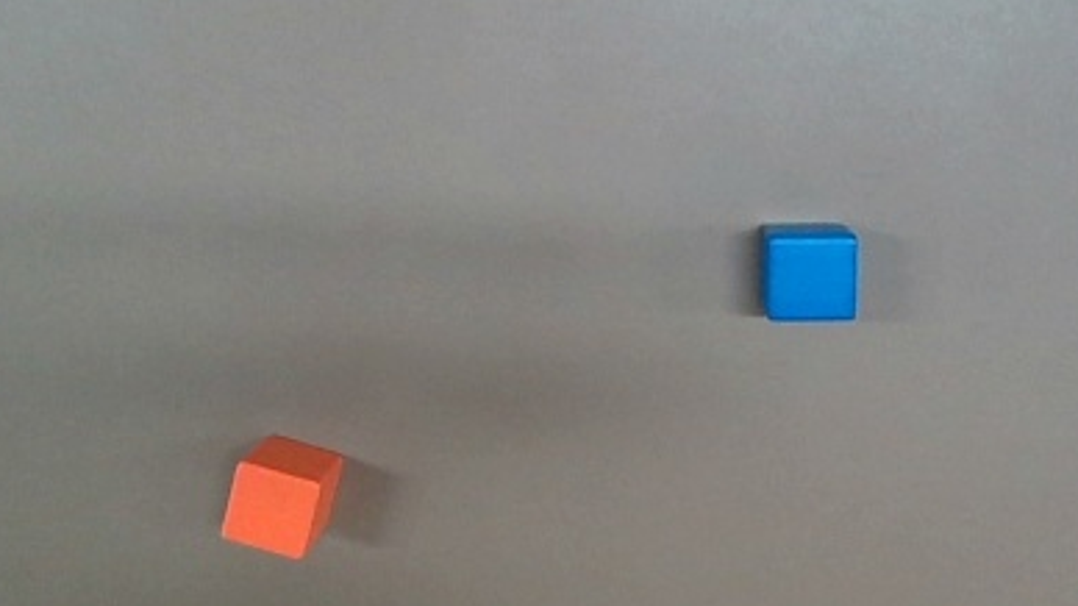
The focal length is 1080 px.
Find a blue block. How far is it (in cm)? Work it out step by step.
Pixel: (807, 259)
Edges: (809, 223), (809, 321)
Size in the image = 321 − 223 = 98 px
Real size ≈ 5.5 cm
Depth = focal length × real size / size in the image = 1080 × 5.5 / 98 = 60.6 cm
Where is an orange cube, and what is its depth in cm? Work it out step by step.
Pixel: (282, 493)
Edges: (268, 548), (296, 444)
Size in the image = √((296 − 268)² + (548 − 444)²) = 108 px
Real size ≈ 6.3 cm
Depth = focal length × real size / size in the image = 1080 × 6.3 / 108 = 63.0 cm
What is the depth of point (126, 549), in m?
0.68
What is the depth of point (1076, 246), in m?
0.65
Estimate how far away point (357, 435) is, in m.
0.67
